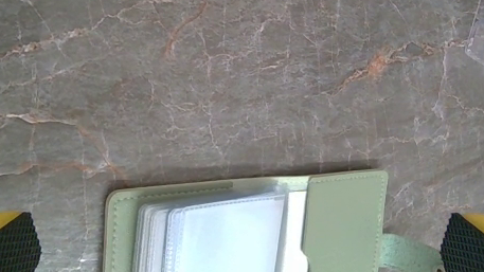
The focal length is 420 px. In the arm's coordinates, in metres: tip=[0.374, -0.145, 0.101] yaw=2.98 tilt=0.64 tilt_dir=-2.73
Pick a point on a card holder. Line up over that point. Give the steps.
Card holder: pixel (345, 247)
Spot straight below the gripper: (124, 142)
Error right in the image: about 0.116 m
Error up in the image: about -0.076 m
Image right, in the arm's axes = (cos(yaw), sin(yaw)) = (cos(2.98), sin(2.98)) = (-0.987, 0.161)
Image up, in the arm's axes = (-sin(yaw), cos(yaw)) = (-0.161, -0.987)
Move = error right * image right + error up * image up = 0.116 * (-0.987, 0.161) + (-0.076) * (-0.161, -0.987) = (-0.102, 0.094) m
New position = tip + move = (0.374, -0.145) + (-0.102, 0.094) = (0.272, -0.051) m
Distance to move = sqrt((-0.102)^2 + 0.094^2) = 0.139 m
Lined up already (within 0.02 m)? 0.139 >= 0.02, so no
